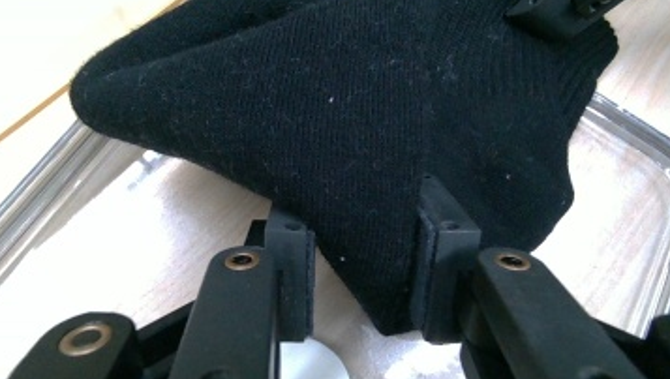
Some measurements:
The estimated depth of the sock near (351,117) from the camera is eight centimetres.
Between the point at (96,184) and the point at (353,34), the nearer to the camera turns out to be the point at (353,34).
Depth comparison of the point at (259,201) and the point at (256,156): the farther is the point at (259,201).
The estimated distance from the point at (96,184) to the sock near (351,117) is nine centimetres.
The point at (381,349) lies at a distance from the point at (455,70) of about nine centimetres.
